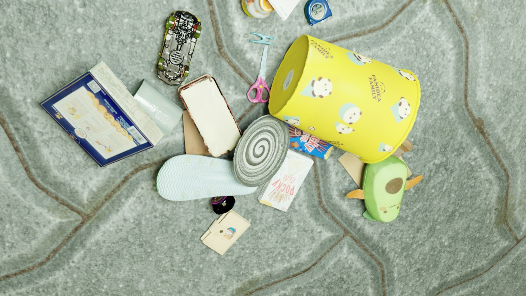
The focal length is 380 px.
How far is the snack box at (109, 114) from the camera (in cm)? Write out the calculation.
Opposite edges: (70, 81), (131, 155)
Actual size across the line of sight ≈ 19.0 cm
Apparent size = √((131 − 70)² + (155 − 81)²) = 96 px
Distance = focal length × actual size ÷ apparent size = 380 × 19.0 ÷ 96 = 75.2 cm
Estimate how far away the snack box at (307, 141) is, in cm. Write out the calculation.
Opposite edges: (288, 126), (333, 147)
Actual size across the line of sight ≈ 12.4 cm
Apparent size = √((333 − 288)² + (147 − 126)²) = 50 px
Distance = focal length × actual size ÷ apparent size = 380 × 12.4 ÷ 50 = 94.2 cm
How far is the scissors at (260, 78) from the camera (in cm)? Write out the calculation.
Opposite edges: (265, 44), (265, 103)
Actual size across the line of sight ≈ 13.4 cm
Apparent size = 103 − 44 = 59 px
Distance = focal length × actual size ÷ apparent size = 380 × 13.4 ÷ 59 = 86.3 cm
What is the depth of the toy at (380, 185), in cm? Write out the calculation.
Opposite edges: (346, 195), (422, 178)
Actual size across the line of sight ≈ 21.0 cm
Apparent size = √((422 − 346)² + (195 − 178)²) = 78 px
Distance = focal length × actual size ÷ apparent size = 380 × 21.0 ÷ 78 = 102.3 cm
